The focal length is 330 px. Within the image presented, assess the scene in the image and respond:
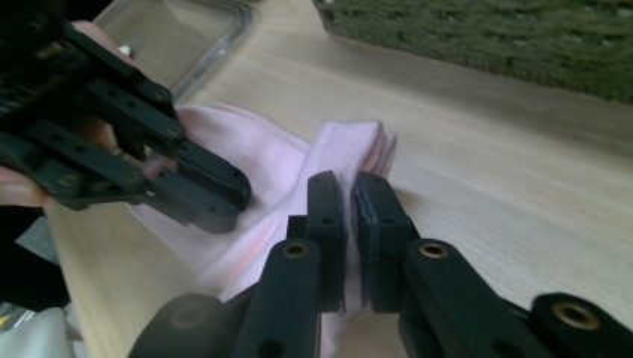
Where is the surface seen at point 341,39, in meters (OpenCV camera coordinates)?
(0.016, -0.087, 0.203)

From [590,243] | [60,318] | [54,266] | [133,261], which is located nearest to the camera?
[590,243]

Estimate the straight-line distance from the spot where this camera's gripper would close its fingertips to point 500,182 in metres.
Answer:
0.062

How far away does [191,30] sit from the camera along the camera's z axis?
0.981 ft

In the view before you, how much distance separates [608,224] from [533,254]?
2.4 centimetres

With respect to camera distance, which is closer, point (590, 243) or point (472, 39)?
point (590, 243)

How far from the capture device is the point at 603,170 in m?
0.110

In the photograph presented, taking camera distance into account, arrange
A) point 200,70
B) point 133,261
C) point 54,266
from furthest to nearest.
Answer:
point 54,266
point 200,70
point 133,261

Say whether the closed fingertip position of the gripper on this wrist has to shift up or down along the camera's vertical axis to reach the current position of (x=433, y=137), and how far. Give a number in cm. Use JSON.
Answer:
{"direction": "up", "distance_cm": 2.4}

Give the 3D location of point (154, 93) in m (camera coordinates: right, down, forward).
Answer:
(-0.080, -0.042, 0.161)

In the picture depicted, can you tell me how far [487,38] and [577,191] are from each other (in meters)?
0.069

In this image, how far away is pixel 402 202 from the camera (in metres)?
0.136

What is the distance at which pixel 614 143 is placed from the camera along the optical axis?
0.370 feet

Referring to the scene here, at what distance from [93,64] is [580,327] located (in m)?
0.198

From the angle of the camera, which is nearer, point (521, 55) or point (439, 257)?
point (439, 257)

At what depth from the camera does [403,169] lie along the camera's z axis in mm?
142

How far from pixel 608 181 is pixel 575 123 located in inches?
1.00

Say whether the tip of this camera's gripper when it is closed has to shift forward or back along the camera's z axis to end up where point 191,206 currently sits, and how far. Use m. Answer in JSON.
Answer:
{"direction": "forward", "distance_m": 0.028}

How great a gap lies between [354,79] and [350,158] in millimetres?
98

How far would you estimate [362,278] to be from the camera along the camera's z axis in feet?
0.275

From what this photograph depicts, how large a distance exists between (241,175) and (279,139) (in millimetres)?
37

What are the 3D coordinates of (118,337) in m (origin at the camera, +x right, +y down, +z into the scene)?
(-0.101, 0.082, 0.164)

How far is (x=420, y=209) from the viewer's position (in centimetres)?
13.1

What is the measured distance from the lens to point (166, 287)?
16.7 cm

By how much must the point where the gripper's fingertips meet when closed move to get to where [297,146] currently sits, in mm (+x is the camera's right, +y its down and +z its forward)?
(-19, -23, 61)

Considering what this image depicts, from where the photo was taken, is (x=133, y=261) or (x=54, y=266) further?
(x=54, y=266)

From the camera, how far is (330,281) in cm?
7.5
